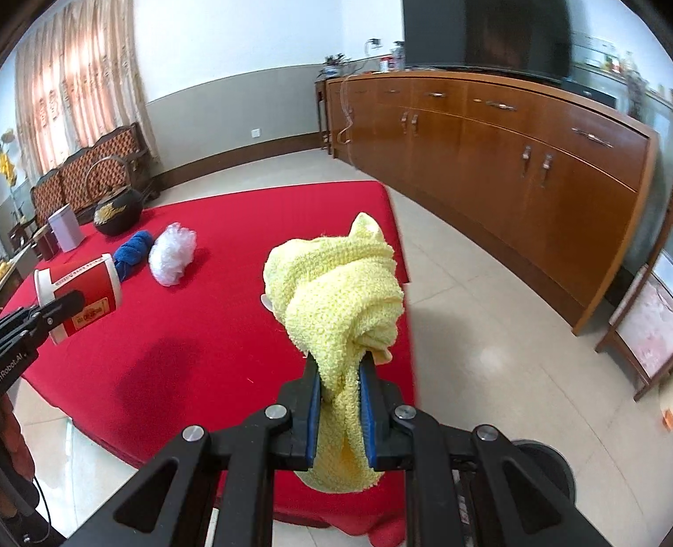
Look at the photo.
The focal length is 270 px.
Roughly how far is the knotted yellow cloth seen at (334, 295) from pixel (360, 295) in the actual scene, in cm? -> 1.0cm
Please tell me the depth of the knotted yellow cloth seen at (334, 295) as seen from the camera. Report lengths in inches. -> 4.3in
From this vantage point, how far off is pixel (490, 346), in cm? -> 71.8cm
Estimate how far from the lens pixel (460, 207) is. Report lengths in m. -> 1.170m
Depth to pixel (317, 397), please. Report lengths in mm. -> 84mm
